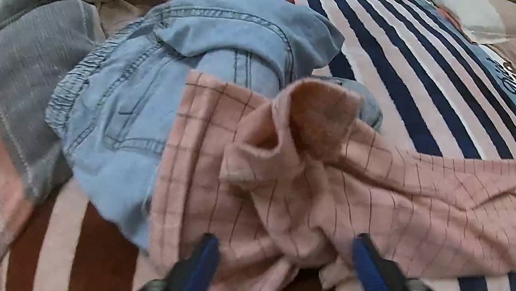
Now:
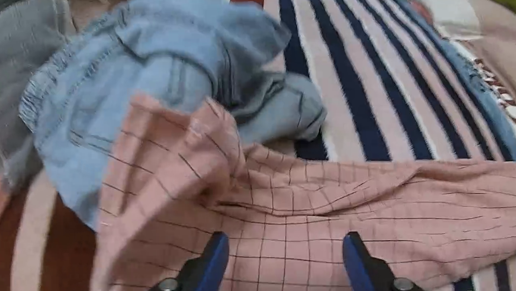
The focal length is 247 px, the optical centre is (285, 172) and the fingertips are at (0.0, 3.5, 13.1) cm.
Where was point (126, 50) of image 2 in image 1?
[168, 51]
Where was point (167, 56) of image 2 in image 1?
[227, 50]
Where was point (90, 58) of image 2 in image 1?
[126, 59]
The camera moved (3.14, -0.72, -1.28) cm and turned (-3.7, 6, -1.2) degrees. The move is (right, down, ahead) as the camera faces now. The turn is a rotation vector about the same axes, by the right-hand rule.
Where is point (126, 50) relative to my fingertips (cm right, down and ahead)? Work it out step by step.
Match in image 1: (168, 51)
Lens distortion: too large to triangulate
Depth by eye ~ 18.4 cm
Right of the camera ~ -15.7 cm
Down from the camera ~ -11.9 cm
From the fingertips = (right, down, depth) - fingertips = (-15.7, -11.9, 18.4) - (0.0, 3.5, 13.1) = (-15.7, -15.4, 5.3) cm
Would closing now pinch that exact spot? no
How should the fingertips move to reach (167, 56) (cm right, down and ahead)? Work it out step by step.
Match in image 1: (227, 50)
Lens distortion: too large to triangulate
Depth by eye ~ 13.9 cm
Right of the camera ~ -7.9 cm
Down from the camera ~ -7.7 cm
From the fingertips = (right, down, depth) - fingertips = (-7.9, -7.7, 13.9) - (0.0, 3.5, 13.1) = (-7.9, -11.2, 0.8) cm
Would closing now pinch that exact spot? no
